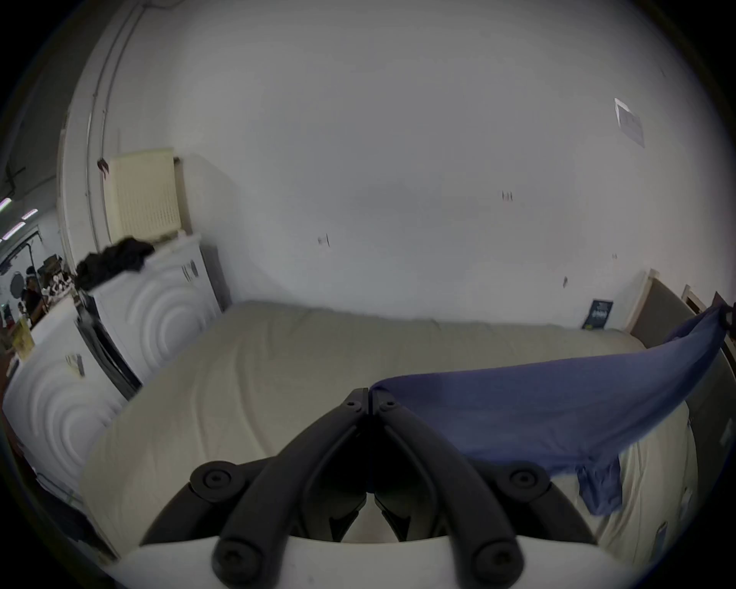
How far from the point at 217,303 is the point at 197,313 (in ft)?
0.472

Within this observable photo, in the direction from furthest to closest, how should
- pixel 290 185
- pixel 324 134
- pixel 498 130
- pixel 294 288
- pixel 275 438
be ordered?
pixel 294 288
pixel 290 185
pixel 324 134
pixel 498 130
pixel 275 438

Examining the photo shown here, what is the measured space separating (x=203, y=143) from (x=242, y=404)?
3.667 feet

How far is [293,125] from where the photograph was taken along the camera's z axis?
59.6cm

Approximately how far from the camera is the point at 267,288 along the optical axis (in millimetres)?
970

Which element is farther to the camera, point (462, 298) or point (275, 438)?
point (462, 298)

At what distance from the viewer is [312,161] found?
65.6cm

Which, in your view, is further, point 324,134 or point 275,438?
point 324,134

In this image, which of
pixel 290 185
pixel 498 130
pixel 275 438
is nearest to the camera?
pixel 275 438

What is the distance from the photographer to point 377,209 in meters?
0.696

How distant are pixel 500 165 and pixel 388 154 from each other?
1.189 feet

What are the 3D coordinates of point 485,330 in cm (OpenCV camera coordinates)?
(40.8, 12.3, 68.3)

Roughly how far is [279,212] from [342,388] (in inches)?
26.80

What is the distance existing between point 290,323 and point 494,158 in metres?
0.878

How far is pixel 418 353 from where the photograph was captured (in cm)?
60.7

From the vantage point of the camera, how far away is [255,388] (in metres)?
0.478

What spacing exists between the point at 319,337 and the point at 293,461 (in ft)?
2.098

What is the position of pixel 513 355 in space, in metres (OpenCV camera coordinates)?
(0.449, 0.187, 0.564)

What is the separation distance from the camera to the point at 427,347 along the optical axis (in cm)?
62.6

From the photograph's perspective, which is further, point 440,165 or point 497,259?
point 497,259

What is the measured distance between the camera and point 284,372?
534 millimetres

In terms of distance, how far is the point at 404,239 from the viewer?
0.726 m

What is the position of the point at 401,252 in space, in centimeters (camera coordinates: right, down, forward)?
(11.8, -15.0, 75.1)
